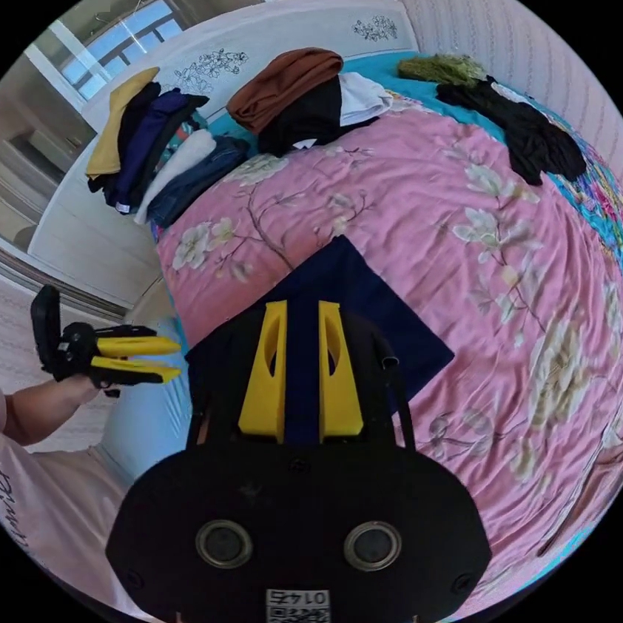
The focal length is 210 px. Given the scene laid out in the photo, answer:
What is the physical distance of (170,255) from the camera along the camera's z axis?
36.1cm

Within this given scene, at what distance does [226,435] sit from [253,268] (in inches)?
10.15

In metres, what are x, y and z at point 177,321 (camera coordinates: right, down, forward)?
(-0.264, 0.022, 0.356)

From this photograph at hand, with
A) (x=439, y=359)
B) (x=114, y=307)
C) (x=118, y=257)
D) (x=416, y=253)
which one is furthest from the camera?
(x=114, y=307)

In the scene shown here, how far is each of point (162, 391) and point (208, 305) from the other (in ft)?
0.59

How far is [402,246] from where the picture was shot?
0.24m

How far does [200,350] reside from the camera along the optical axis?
0.27 metres

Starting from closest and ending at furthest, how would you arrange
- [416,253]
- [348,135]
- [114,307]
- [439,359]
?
[439,359] < [416,253] < [348,135] < [114,307]

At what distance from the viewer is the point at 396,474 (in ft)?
0.14

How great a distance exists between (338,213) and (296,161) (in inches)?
7.13

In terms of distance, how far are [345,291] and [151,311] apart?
4.310ft

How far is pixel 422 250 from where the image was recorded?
0.778 ft

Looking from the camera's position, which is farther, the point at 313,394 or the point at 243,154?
the point at 243,154

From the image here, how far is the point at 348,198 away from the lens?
0.28 metres

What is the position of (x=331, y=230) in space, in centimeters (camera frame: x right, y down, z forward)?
(2.8, -10.9, 26.8)

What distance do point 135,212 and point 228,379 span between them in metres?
0.53

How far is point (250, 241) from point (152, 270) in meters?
1.11

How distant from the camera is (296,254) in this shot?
0.891ft

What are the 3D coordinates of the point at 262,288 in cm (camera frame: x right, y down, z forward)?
(-6.6, -3.1, 27.4)

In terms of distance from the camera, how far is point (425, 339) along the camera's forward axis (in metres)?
0.20

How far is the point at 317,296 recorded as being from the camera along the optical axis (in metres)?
0.24

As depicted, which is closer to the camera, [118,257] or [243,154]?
[243,154]

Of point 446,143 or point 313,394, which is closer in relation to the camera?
point 313,394
